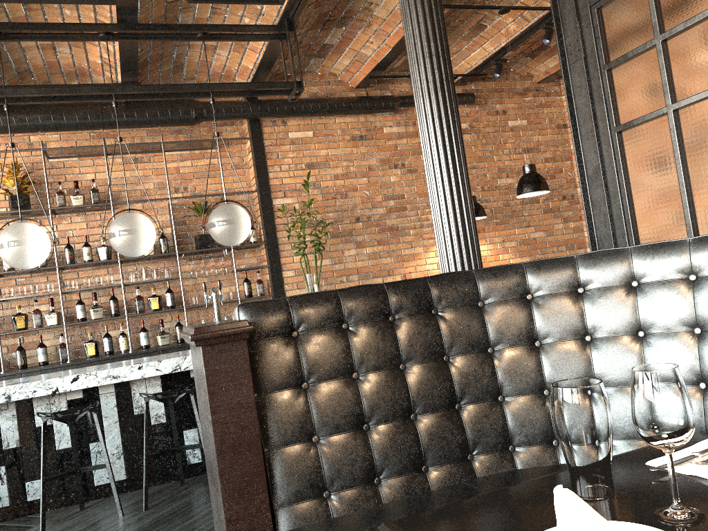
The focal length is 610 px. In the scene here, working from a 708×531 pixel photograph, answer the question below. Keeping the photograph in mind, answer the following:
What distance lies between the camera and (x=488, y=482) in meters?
2.01

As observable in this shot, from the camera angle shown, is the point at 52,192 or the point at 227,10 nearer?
the point at 227,10

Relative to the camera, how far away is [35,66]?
5713 mm

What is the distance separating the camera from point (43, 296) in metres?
6.21

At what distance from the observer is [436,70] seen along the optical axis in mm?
2834

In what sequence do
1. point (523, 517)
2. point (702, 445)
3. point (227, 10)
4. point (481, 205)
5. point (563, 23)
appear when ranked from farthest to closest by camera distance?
1. point (481, 205)
2. point (227, 10)
3. point (563, 23)
4. point (702, 445)
5. point (523, 517)

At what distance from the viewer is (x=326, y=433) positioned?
2.00 metres

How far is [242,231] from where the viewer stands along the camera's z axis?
15.7 ft

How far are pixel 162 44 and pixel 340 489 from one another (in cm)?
484

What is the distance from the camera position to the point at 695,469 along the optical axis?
1.17m

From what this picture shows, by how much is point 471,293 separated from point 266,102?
4753 mm

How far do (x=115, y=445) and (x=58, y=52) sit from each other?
3545 mm

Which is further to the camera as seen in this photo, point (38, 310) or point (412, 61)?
point (38, 310)

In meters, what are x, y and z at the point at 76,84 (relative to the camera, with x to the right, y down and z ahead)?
(-2.61, -1.70, 5.76)

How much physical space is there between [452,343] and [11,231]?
344 cm

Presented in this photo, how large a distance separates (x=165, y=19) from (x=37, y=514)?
3.89 meters

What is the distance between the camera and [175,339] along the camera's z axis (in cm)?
658

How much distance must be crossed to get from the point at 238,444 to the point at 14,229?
323 cm

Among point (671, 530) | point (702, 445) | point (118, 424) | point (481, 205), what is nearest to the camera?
point (671, 530)

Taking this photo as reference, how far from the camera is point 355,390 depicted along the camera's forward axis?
2.07m

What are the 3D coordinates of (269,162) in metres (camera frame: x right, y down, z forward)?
(-0.92, -1.12, 6.66)

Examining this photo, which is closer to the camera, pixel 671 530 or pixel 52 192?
pixel 671 530

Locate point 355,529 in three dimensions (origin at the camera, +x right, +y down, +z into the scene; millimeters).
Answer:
(3, 766, 1780)
